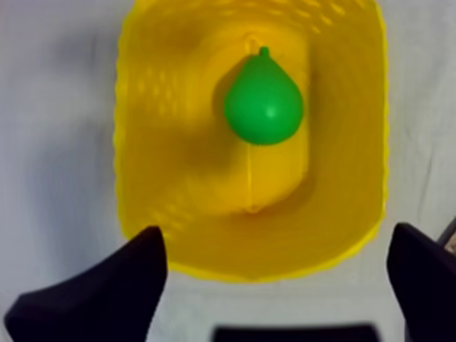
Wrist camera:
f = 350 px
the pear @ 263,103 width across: 6.4 cm.
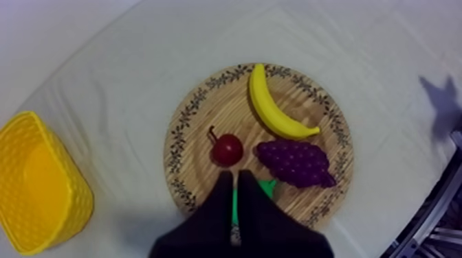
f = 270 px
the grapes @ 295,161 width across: 7.3 cm.
